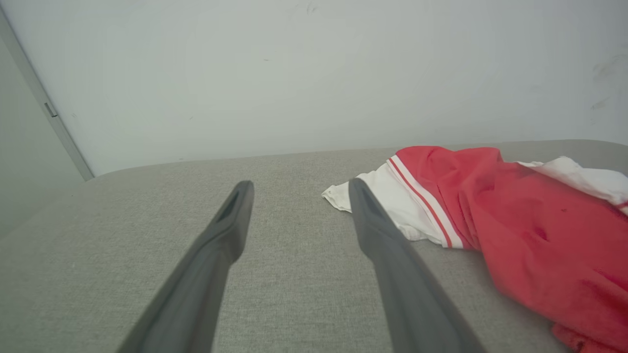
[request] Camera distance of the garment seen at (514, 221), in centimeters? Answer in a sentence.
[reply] It's about 21.3 cm away.
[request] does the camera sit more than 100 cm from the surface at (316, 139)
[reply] No
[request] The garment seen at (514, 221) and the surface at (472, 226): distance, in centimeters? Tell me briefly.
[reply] ~4.2 cm
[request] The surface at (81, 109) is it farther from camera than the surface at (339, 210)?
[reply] Yes
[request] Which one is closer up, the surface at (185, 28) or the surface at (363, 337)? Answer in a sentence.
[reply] The nearer one is the surface at (363, 337).
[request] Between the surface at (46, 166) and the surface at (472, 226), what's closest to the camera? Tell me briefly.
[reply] The surface at (472, 226), it seems.
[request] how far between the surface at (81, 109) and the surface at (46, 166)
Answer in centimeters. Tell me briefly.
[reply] Roughly 16.6 cm.
